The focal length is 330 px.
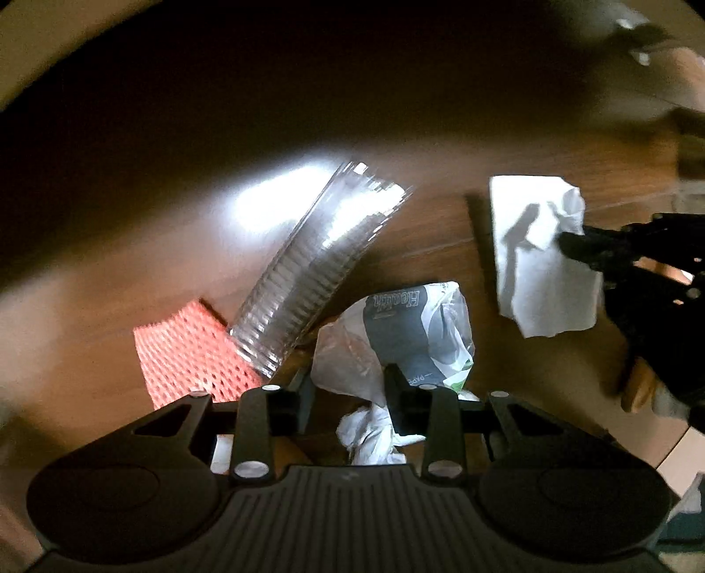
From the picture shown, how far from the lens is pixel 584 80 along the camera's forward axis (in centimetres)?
23.4

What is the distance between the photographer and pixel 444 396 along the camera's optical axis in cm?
9.6

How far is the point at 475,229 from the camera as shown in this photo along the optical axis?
0.259 m

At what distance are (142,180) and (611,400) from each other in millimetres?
618

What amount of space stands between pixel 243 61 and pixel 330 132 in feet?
0.306

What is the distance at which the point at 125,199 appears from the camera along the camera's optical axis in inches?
8.29

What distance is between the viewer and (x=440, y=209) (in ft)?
0.820

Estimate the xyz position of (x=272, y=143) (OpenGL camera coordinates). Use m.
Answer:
(-0.057, 0.112, -0.219)

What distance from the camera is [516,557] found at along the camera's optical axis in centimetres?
3.4

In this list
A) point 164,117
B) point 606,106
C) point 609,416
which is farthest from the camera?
point 609,416

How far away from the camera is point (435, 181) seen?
0.244m

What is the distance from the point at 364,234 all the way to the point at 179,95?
18.4 centimetres

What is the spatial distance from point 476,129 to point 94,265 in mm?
340

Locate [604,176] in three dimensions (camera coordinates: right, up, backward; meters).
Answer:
(0.277, 0.130, -0.265)

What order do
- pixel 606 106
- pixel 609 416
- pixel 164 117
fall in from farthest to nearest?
pixel 609 416 > pixel 606 106 > pixel 164 117

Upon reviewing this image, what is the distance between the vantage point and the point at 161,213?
0.718ft

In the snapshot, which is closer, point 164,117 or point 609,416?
point 164,117

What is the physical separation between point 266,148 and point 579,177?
11.61 inches

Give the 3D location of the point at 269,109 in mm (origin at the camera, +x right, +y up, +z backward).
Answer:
(-60, 138, -212)

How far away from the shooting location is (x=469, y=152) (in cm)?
24.1

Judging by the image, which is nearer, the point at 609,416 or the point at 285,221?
the point at 285,221

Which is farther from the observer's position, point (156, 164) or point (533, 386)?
point (533, 386)

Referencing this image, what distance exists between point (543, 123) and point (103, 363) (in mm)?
469
